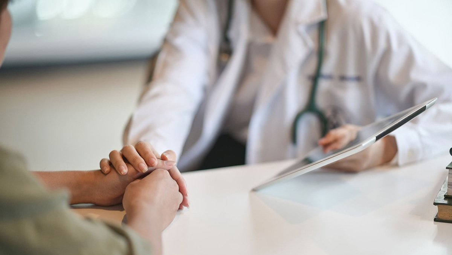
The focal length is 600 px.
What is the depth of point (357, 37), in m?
0.929
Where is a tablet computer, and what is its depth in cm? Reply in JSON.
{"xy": [351, 147], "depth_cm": 61.3}
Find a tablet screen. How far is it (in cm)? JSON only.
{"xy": [361, 138], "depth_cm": 70.9}
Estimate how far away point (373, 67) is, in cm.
91.9
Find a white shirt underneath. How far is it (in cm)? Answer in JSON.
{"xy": [250, 79], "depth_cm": 105.5}
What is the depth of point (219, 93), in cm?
101.8
